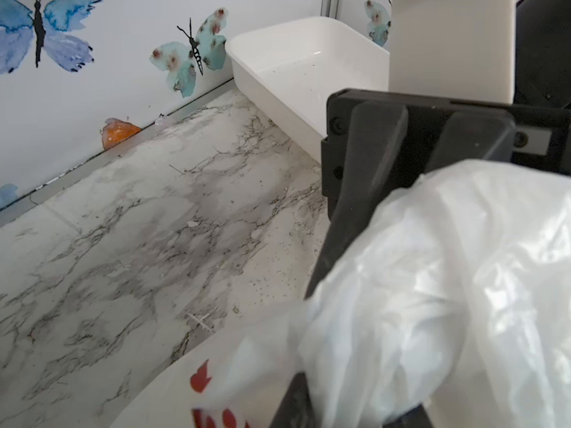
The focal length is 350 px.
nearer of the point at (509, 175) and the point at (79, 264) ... the point at (509, 175)
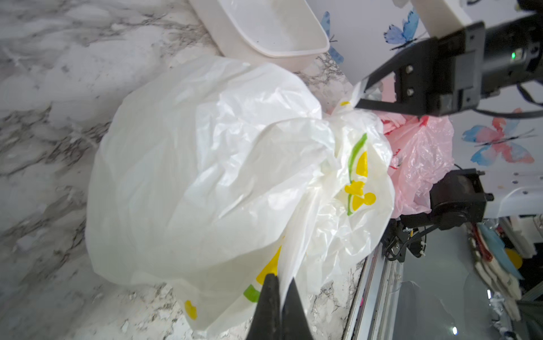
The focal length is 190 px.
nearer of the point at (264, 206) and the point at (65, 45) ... the point at (264, 206)
